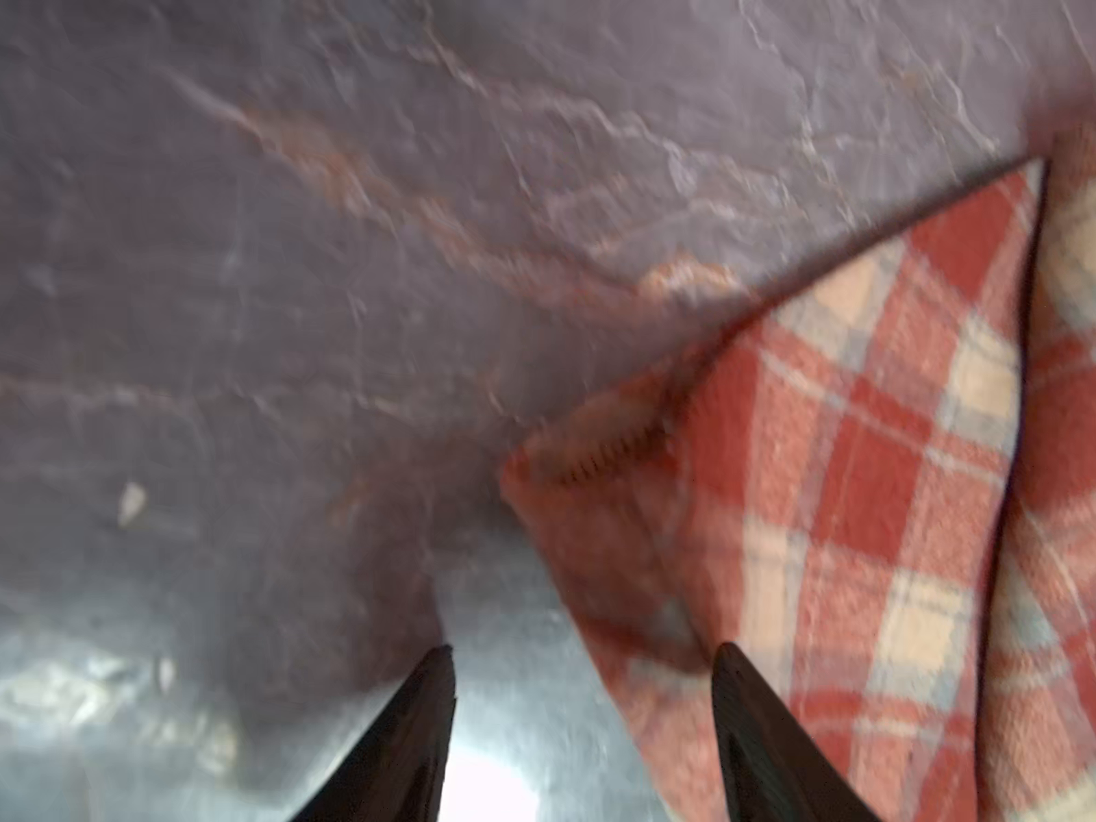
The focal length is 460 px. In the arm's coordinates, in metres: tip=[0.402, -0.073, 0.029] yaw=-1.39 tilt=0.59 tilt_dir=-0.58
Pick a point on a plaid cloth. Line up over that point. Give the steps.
Plaid cloth: at (918, 489)
Going straight down, the gripper lands at: (544, 627)
Offset right in the picture ≈ 0.133 m
Offset up in the picture ≈ 0.020 m
Picture right, in the arm's axes = (cos(yaw), sin(yaw)) = (cos(-1.39), sin(-1.39)) = (0.180, -0.984)
Picture up, in the arm's axes = (-sin(yaw), cos(yaw)) = (0.984, 0.180)
Move = offset right × picture right + offset up × picture up = 0.133 × (0.180, -0.984) + 0.020 × (0.984, 0.180) = (0.044, -0.127) m
Goal = tip + move = (0.402, -0.073) + (0.044, -0.127) = (0.446, -0.200) m
Distance to move = √(0.044² + (-0.127)²) = 0.134 m
Lined up before moving (within 0.02 m)? 0.134 ≥ 0.02, so no
